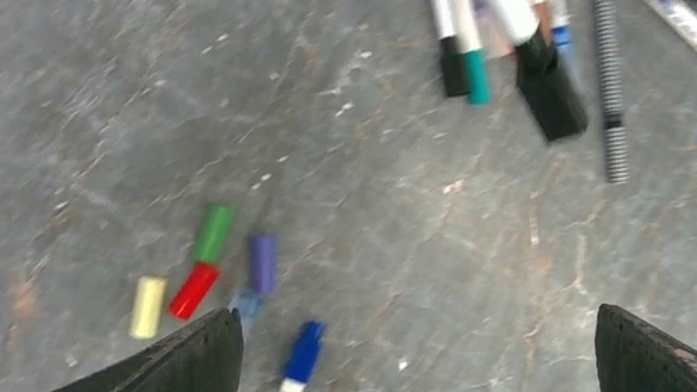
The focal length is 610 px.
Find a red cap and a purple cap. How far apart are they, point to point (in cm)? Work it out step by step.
Red cap: pixel (202, 279), depth ≈ 31.5 cm
Purple cap: pixel (263, 244), depth ≈ 32.2 cm
Gap across the image ≈ 3.5 cm
Depth gap = 32.2 − 31.5 = 0.7 cm
Total distance = √(gap across the image² + depth gap²) = √(3.5² + 0.7²) = 3.6 cm
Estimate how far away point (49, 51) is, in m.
0.301
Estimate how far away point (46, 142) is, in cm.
30.1
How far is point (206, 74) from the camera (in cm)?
32.1
